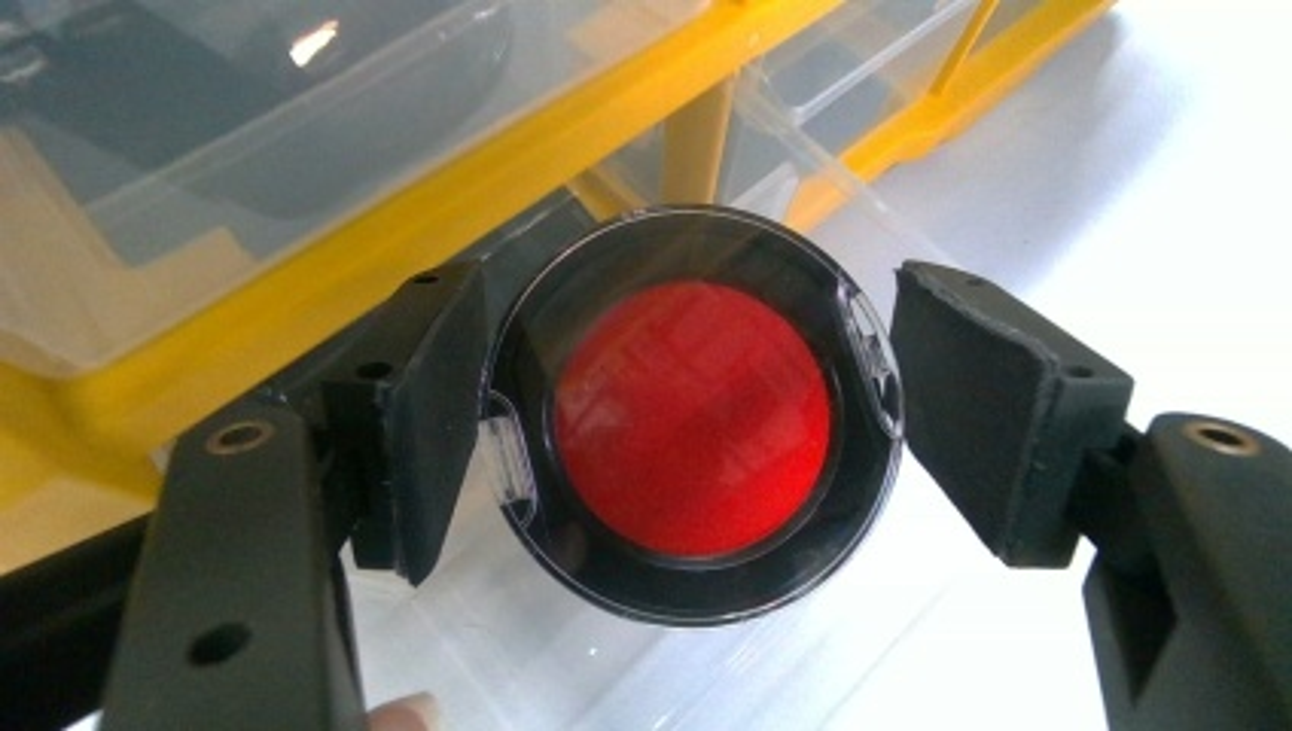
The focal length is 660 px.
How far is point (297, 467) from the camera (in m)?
0.064
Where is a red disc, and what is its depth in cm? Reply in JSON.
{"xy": [693, 400], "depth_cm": 8.7}
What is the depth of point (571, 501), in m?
0.084
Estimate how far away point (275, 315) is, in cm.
9.1
